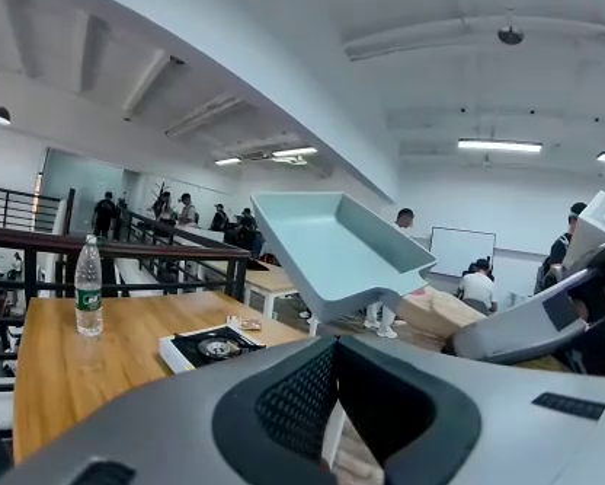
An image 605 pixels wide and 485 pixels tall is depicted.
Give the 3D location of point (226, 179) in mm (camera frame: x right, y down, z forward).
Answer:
(-2457, -1960, 6734)

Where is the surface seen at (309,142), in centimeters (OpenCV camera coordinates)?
(5.1, -101.9, 209.6)

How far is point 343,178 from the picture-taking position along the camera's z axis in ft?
16.93

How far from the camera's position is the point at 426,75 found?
206.1 cm

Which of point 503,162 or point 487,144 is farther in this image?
point 503,162

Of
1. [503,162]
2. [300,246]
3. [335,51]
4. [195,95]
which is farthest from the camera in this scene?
[195,95]

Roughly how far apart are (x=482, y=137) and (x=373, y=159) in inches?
82.82

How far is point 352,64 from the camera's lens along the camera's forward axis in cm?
217.3

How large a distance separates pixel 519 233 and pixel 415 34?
12.198 ft

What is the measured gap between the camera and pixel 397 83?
2387 millimetres

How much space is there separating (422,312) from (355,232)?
0.625 feet

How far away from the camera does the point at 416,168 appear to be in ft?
13.26

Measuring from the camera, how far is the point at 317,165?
5251mm

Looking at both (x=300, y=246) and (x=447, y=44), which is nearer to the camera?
(x=300, y=246)

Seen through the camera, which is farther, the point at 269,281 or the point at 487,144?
the point at 487,144

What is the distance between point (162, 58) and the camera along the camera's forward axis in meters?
2.45

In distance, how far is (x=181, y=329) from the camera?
0.79 meters

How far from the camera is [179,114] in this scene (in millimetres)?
4467

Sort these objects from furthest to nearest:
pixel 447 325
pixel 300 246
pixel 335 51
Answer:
pixel 335 51, pixel 300 246, pixel 447 325

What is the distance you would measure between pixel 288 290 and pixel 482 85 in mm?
3366

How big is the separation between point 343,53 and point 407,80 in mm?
973

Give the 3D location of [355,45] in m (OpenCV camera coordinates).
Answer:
(0.544, -2.241, 1.906)

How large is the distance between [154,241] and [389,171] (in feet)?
14.01
